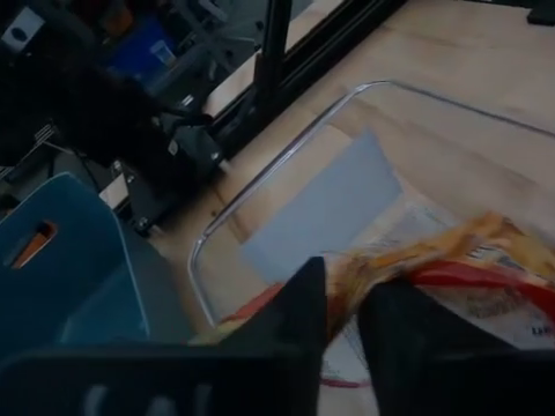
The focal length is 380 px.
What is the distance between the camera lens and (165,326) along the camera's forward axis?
27.0 cm

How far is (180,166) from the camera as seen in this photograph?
43.0cm

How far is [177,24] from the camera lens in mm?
2529

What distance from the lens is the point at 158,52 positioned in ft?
8.031

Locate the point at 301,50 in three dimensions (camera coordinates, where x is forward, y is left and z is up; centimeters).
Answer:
(47.8, -3.1, 20.2)

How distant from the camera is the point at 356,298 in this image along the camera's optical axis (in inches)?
3.67

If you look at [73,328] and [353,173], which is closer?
[353,173]

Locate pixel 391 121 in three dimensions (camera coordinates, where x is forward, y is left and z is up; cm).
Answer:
(34.2, -10.7, 8.1)

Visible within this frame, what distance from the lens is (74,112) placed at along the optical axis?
35.1 centimetres

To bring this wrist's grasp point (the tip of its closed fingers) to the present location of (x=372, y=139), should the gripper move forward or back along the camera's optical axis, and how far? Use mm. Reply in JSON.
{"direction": "forward", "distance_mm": 131}

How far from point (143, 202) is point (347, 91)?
0.875ft

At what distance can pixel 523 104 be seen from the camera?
0.272 meters

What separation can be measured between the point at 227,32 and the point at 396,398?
298.1 centimetres

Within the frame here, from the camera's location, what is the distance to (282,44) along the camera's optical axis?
0.415m

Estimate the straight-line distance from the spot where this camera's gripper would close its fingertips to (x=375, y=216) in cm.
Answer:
17.4

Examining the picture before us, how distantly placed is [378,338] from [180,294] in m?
0.311

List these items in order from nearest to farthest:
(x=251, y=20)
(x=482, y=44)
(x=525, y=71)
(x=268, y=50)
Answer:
(x=525, y=71)
(x=482, y=44)
(x=268, y=50)
(x=251, y=20)

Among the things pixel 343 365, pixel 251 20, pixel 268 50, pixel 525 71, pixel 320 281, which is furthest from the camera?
pixel 251 20

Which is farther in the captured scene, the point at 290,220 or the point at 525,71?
the point at 525,71

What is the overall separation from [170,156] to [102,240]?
11.3cm

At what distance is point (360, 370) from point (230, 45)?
2854 millimetres

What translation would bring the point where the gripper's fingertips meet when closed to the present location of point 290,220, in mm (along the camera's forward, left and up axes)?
(132, 12, 12)

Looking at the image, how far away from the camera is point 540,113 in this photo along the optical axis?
0.849 ft

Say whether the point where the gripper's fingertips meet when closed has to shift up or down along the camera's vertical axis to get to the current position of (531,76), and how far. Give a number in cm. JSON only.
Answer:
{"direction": "up", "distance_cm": 12.6}

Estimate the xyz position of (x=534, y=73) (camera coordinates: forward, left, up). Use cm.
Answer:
(28.3, -20.8, 10.9)

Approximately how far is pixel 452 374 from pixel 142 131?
0.401 m

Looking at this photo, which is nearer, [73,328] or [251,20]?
[73,328]
